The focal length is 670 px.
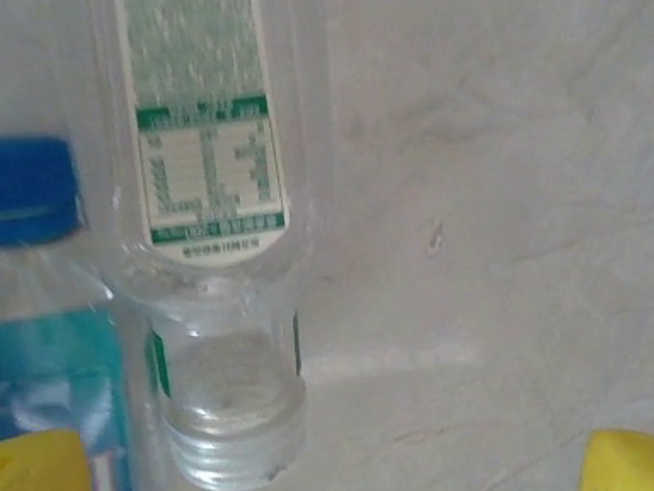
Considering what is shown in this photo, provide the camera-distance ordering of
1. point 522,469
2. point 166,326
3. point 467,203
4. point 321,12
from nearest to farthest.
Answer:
point 166,326 → point 321,12 → point 467,203 → point 522,469

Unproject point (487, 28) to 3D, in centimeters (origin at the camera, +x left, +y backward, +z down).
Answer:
(-5.3, -21.5, -7.1)

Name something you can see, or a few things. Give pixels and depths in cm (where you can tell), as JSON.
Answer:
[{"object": "blue-capped bottle", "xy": [16, 312], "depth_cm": 19.2}, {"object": "clear bottle", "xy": [203, 142]}]

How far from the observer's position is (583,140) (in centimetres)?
23.5

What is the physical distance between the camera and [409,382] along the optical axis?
0.777ft

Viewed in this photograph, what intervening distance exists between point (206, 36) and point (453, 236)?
12.5cm

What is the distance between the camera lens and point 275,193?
0.15 meters

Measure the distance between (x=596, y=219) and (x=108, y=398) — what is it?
0.583 feet

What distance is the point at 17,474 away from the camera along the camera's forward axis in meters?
0.08

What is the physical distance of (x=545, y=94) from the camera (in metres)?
0.23

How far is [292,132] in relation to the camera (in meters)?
0.14

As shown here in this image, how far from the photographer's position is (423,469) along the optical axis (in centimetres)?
24.7

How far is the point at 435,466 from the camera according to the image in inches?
9.77

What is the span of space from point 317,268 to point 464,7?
0.316 feet

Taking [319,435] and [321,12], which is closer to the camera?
[321,12]

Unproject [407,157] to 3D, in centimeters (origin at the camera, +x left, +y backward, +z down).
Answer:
(-2.6, -21.7, -2.9)

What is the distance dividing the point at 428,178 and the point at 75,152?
0.12m
